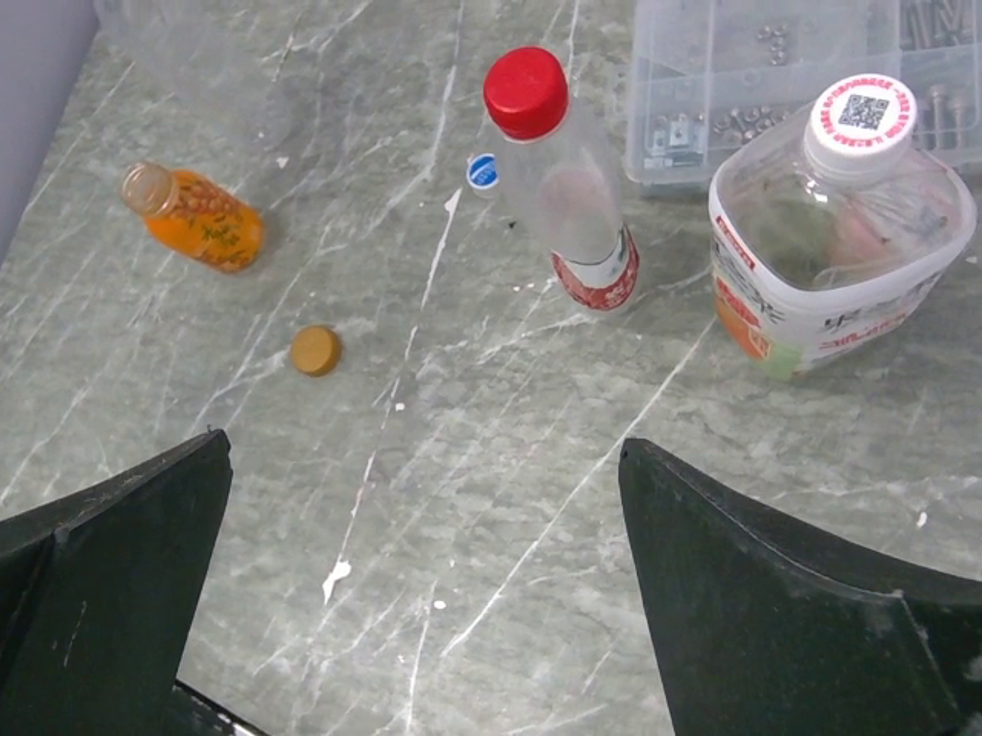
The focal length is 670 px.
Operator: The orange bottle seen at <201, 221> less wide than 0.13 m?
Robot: yep
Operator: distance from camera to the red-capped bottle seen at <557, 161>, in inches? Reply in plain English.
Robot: The red-capped bottle seen at <557, 161> appears at a camera distance of 11.2 in.
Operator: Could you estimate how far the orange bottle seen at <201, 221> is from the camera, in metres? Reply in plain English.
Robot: The orange bottle seen at <201, 221> sits 0.520 m from the camera.
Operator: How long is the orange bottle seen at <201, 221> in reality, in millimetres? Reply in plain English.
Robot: The physical length of the orange bottle seen at <201, 221> comes to roughly 120 mm.
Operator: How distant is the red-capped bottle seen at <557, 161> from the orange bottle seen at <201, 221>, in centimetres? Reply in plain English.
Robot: A straight line from the orange bottle seen at <201, 221> to the red-capped bottle seen at <557, 161> would be 33.7 cm long.
